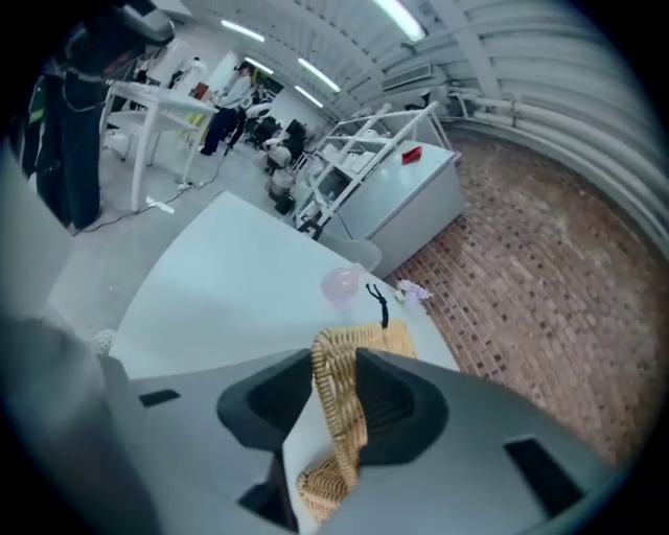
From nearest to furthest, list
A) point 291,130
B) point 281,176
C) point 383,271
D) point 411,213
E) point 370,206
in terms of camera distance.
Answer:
point 411,213
point 370,206
point 383,271
point 281,176
point 291,130

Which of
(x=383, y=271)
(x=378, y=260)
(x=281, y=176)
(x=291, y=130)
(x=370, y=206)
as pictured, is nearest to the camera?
(x=378, y=260)

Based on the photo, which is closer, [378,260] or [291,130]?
[378,260]

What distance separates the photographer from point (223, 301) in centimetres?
17.8

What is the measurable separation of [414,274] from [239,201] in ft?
4.39

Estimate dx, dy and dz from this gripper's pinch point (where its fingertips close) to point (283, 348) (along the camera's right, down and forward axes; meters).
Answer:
(-0.063, 0.052, 0.089)

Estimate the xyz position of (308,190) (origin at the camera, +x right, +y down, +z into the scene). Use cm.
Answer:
(-39.1, -117.5, 215.3)

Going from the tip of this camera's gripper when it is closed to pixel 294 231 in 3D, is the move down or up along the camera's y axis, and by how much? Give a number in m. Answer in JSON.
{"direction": "up", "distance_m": 0.166}

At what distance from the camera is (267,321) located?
0.675ft

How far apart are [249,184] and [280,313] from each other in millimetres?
2707

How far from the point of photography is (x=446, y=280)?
106.8 cm

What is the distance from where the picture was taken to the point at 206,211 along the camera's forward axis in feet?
0.80

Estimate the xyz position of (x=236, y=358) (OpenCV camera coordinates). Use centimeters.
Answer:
(-11.0, 9.8, 14.6)

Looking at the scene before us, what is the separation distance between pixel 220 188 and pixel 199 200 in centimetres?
44.5

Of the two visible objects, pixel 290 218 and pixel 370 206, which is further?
pixel 290 218

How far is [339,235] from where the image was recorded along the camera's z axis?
4.028 feet

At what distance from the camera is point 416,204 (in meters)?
0.90

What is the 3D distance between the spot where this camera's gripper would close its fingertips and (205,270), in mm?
198

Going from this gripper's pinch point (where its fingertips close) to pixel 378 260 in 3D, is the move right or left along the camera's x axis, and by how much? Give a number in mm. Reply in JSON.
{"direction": "right", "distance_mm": 232}

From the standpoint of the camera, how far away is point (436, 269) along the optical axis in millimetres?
1160

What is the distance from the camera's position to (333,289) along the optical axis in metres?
0.33

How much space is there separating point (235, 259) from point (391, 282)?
1.39m

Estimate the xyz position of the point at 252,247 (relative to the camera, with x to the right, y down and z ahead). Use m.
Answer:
(-0.158, -0.045, 0.279)

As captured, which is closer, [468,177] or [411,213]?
[411,213]

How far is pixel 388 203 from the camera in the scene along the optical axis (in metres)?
0.94

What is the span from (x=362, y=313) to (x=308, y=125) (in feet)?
21.17
